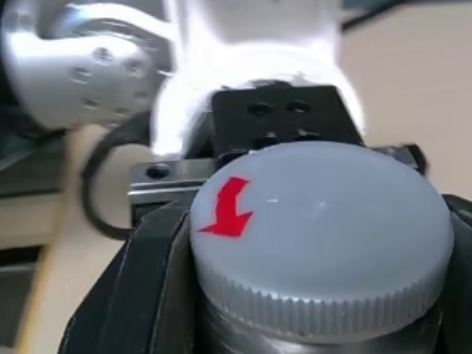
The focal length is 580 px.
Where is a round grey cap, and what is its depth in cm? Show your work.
Location: (325, 241)
Edges: (192, 241), (452, 241)
Apparent span = 452 - 192 = 260 px
True span ≈ 4.8 cm
Distance from the camera = focal length * true span / apparent span = 580 * 4.8 / 260 = 10.7 cm
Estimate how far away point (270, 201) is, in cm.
11.6
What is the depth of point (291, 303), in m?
0.10
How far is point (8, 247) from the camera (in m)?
1.20
